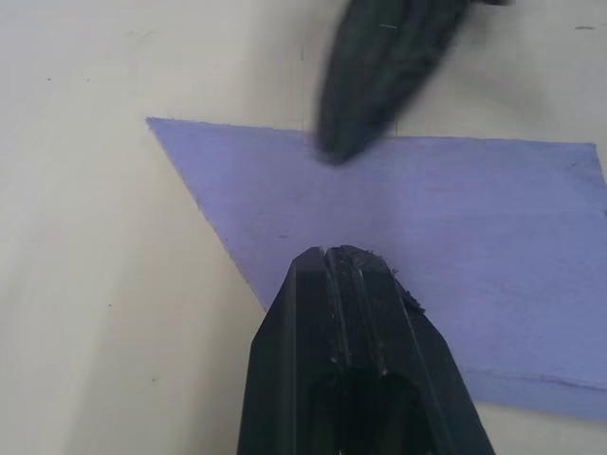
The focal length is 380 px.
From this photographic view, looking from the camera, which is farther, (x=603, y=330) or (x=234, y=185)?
(x=234, y=185)

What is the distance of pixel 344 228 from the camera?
102mm

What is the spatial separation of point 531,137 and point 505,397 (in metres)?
0.08

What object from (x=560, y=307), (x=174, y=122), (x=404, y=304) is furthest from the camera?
(x=174, y=122)

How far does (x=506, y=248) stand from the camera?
95 mm

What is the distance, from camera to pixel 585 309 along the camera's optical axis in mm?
88

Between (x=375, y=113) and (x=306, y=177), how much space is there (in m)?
0.03

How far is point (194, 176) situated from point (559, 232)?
0.10 metres

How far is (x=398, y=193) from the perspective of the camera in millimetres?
109

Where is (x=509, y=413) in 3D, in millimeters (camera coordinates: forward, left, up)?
(81, -45, -41)

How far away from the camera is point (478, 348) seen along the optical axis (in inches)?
3.35

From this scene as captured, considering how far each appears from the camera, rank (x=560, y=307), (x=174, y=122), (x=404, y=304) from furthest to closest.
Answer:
(x=174, y=122), (x=560, y=307), (x=404, y=304)

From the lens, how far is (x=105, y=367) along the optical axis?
9.7 cm

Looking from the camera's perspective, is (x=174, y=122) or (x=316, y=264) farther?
(x=174, y=122)

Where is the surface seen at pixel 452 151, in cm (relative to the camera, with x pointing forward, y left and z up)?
(11.4, -4.6, 2.3)

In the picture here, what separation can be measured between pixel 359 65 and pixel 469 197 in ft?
0.16

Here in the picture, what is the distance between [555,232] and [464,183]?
0.088 feet

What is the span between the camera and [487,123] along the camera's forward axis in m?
0.12

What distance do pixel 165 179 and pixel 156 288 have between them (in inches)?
1.40

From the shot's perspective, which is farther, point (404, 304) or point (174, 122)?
point (174, 122)

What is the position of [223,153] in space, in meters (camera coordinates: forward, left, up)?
(0.119, 0.025, 0.023)

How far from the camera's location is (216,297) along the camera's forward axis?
0.330 ft

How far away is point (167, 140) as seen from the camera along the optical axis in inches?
4.91
